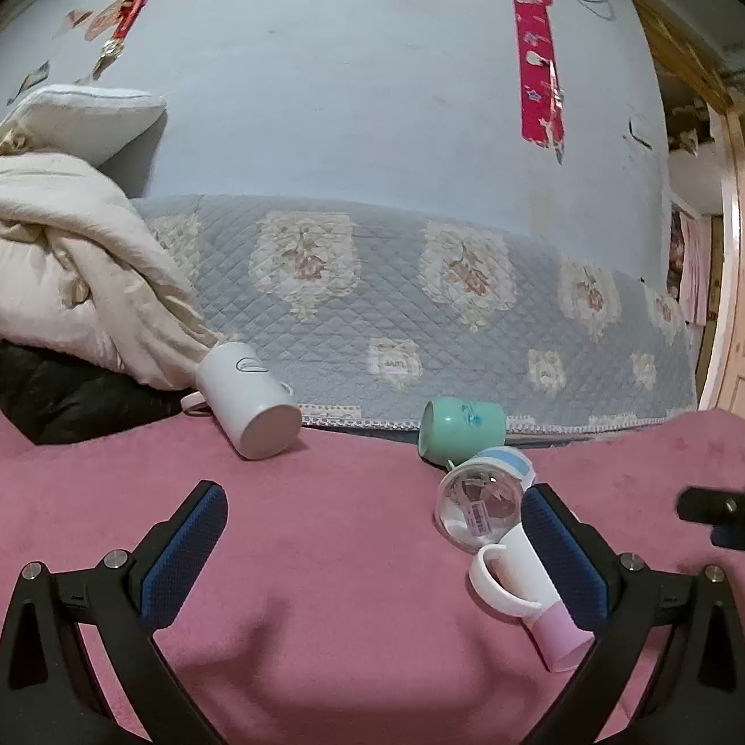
[INFO] the plain white mug width, estimated: 7cm.
[INFO] farther target (the pink blanket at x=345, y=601, the green cup): The green cup.
[INFO] deeper object, the quilted blue cover vs the plain white mug: The quilted blue cover.
[INFO] lens-to-blue-and-white label distance: 29cm.
